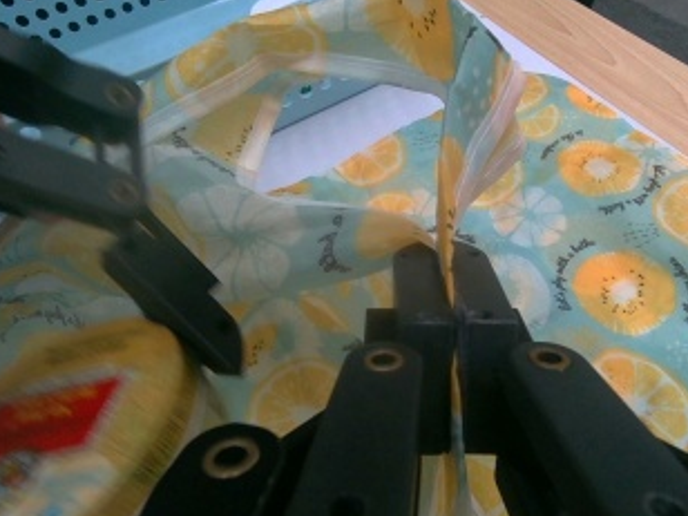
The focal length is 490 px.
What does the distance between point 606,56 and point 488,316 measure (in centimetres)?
37.2

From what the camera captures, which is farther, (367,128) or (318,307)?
(367,128)

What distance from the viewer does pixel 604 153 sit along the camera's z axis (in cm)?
27.1

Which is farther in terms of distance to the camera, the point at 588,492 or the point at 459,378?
the point at 459,378

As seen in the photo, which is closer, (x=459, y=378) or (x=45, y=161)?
(x=459, y=378)

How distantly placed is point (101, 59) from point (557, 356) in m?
0.454

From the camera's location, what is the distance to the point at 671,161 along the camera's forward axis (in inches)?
10.03

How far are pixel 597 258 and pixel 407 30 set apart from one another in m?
0.163

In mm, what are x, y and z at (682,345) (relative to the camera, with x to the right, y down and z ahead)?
(156, 40, 209)

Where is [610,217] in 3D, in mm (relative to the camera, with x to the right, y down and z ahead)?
(144, -22, 248)

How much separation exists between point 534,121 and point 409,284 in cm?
24.5

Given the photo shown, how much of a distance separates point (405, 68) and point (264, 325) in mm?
148

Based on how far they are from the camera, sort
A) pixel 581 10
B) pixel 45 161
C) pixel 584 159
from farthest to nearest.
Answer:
pixel 581 10 → pixel 584 159 → pixel 45 161

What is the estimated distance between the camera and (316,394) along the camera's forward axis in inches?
9.05

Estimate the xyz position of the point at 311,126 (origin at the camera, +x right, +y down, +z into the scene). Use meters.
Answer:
(-0.021, -0.090, 0.335)

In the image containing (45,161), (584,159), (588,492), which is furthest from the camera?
(584,159)

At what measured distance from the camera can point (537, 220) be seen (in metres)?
0.259

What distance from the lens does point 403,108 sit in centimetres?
33.0

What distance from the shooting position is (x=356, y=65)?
0.535 feet

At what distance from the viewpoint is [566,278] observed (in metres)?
0.238

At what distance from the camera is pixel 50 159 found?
10.3 cm

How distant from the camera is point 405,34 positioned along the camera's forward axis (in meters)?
0.147

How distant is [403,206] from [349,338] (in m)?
0.086
